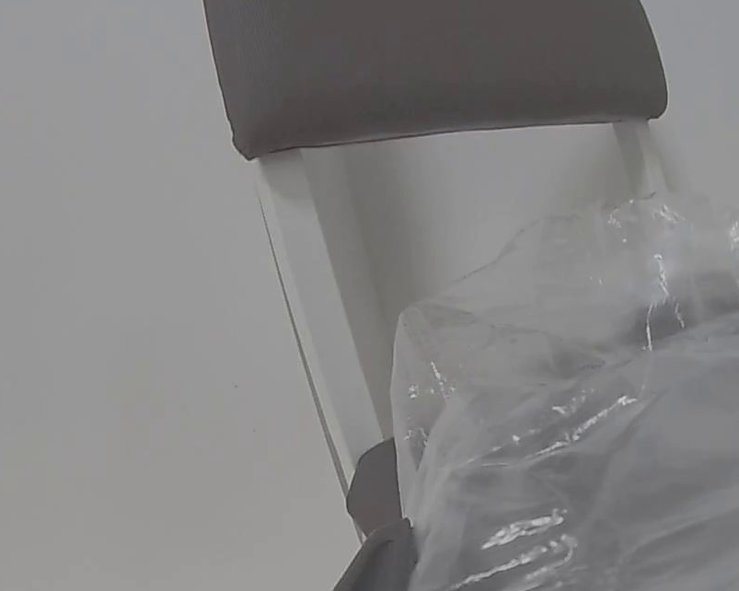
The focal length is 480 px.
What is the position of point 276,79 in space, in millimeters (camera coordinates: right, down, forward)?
(-50, -112, 235)

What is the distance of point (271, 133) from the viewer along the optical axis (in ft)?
0.805

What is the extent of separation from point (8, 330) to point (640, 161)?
66.4cm

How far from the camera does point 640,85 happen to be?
353 millimetres

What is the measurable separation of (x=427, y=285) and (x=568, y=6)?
1.153 feet

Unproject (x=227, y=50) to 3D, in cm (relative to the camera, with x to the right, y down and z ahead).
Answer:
(-7.8, -13.1, 23.5)

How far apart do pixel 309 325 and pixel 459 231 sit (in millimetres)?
339

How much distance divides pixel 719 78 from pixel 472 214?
1.216ft

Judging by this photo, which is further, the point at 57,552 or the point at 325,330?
the point at 57,552

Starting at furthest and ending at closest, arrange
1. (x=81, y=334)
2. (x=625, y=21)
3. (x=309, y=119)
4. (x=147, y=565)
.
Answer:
(x=147, y=565) > (x=81, y=334) > (x=625, y=21) > (x=309, y=119)

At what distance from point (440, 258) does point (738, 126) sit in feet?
1.406

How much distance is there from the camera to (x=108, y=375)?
0.447 m

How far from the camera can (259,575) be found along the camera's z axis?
19.24 inches

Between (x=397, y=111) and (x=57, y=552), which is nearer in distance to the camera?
(x=397, y=111)

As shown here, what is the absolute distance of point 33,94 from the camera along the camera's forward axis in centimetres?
39.5

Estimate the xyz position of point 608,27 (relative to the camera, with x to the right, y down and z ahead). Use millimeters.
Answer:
(197, -227, 335)

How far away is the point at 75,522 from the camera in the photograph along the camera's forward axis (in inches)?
19.30

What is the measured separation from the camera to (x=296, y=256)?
26.9cm

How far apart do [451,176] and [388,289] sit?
15.9 cm

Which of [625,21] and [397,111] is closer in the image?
[397,111]

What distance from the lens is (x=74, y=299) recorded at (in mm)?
432

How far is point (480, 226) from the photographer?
559 millimetres

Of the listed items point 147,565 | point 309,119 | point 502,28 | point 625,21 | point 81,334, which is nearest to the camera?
point 309,119
